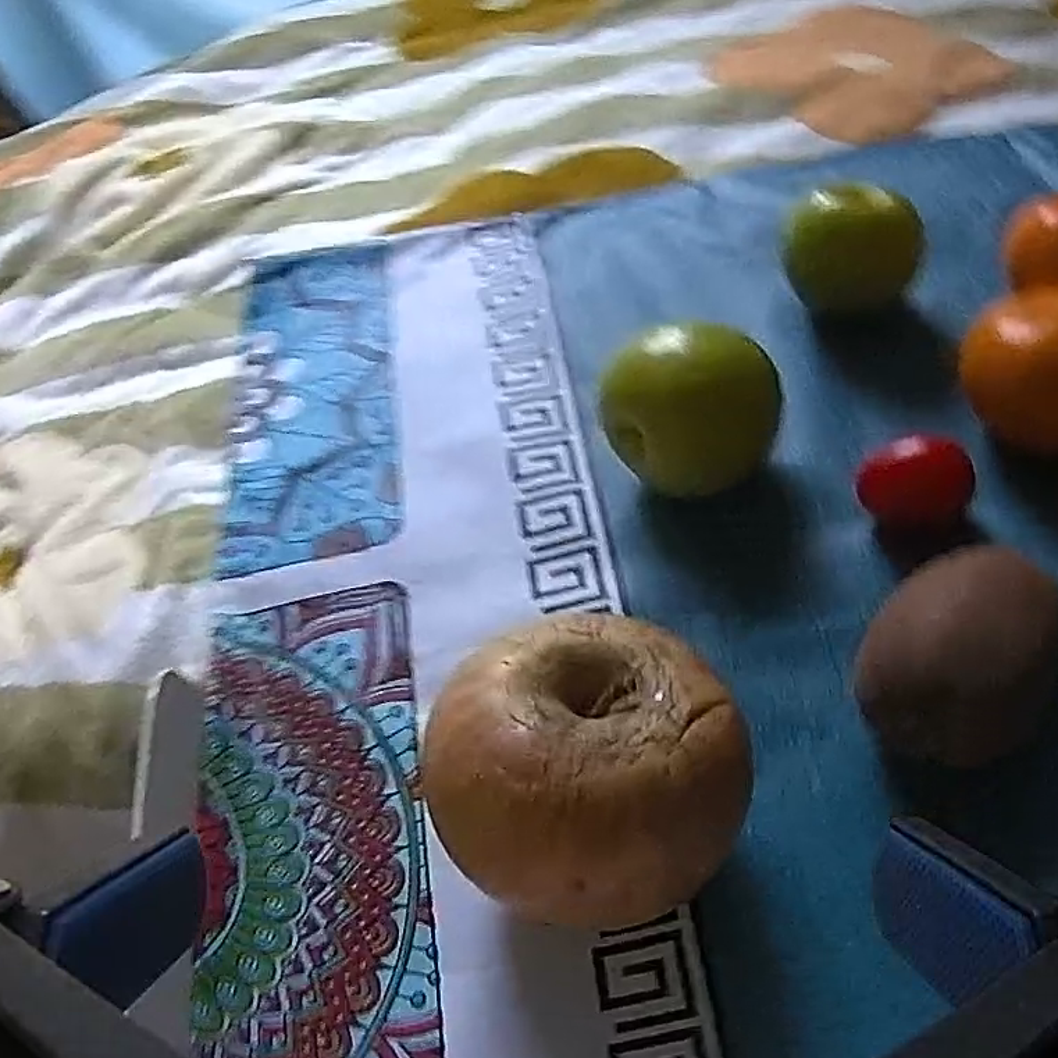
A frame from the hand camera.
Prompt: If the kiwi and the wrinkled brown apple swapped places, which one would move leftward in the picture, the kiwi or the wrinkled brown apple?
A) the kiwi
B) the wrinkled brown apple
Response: A) the kiwi

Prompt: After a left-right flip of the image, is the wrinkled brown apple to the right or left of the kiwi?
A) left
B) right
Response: B) right

